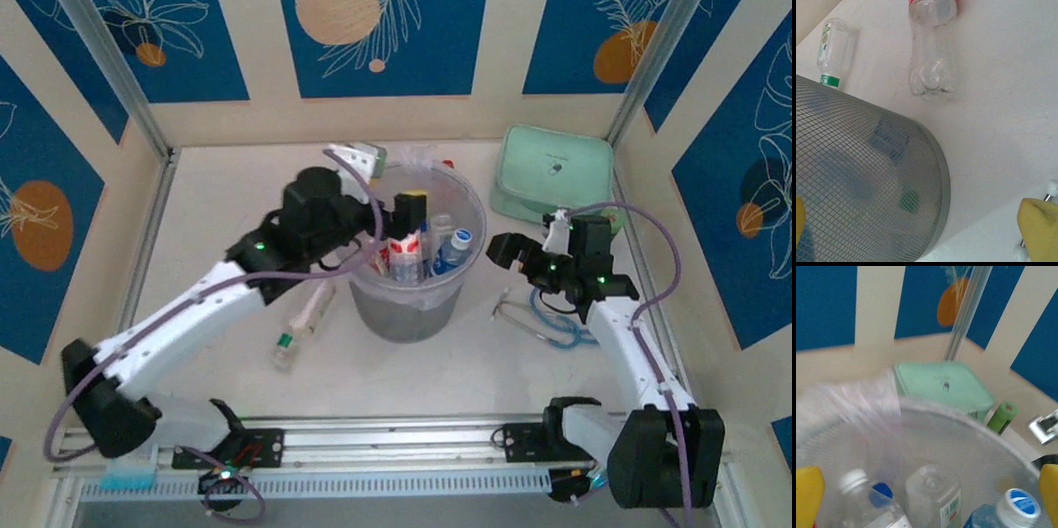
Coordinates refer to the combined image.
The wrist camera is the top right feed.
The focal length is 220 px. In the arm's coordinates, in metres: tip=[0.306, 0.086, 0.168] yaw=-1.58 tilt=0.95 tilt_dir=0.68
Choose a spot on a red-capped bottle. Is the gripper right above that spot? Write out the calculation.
Red-capped bottle: pixel (932, 49)
Where the gripper would land: (1018, 191)
Error right in the picture ≈ -0.089 m
Error up in the picture ≈ 0.186 m
Picture right, in the arm's axes = (cos(yaw), sin(yaw)) = (cos(-1.58), sin(-1.58)) = (-0.009, -1.000)
Picture up, in the arm's axes = (-sin(yaw), cos(yaw)) = (1.000, -0.009)
Move = error right × picture right + error up × picture up = -0.089 × (-0.009, -1.000) + 0.186 × (1.000, -0.009) = (0.187, 0.087) m
Target = tip + move = (0.306, 0.086) + (0.187, 0.087) = (0.493, 0.173) m
Distance to move = √(0.187² + 0.087²) = 0.206 m
Lined up (within 0.02 m)? 0.206 ≥ 0.02, so no
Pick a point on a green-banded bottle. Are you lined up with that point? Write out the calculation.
Green-banded bottle: pixel (835, 46)
Where the gripper would land: (1018, 191)
Error right in the picture ≈ -0.302 m
Error up in the picture ≈ 0.269 m
Picture right, in the arm's axes = (cos(yaw), sin(yaw)) = (cos(-1.58), sin(-1.58)) = (-0.009, -1.000)
Picture up, in the arm's axes = (-sin(yaw), cos(yaw)) = (1.000, -0.009)
Move = error right × picture right + error up × picture up = -0.302 × (-0.009, -1.000) + 0.269 × (1.000, -0.009) = (0.272, 0.300) m
Target = tip + move = (0.306, 0.086) + (0.272, 0.300) = (0.578, 0.386) m
Distance to move = √(0.272² + 0.300²) = 0.405 m
Lined up (within 0.02 m)? 0.405 ≥ 0.02, so no
